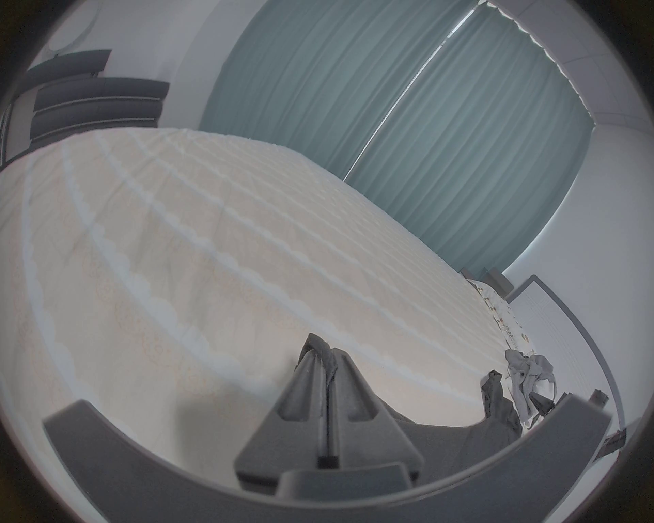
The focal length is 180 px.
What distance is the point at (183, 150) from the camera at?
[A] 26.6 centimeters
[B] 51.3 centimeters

[A] 26.6 centimeters

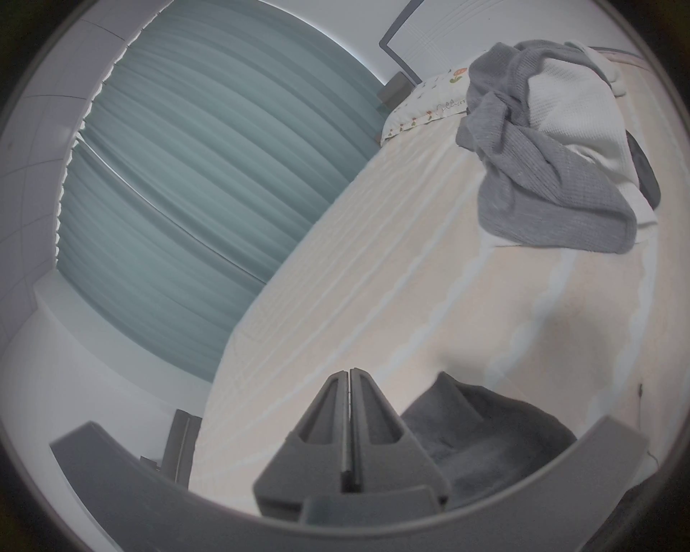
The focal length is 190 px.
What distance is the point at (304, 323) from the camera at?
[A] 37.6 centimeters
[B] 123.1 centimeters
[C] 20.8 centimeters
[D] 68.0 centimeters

[A] 37.6 centimeters

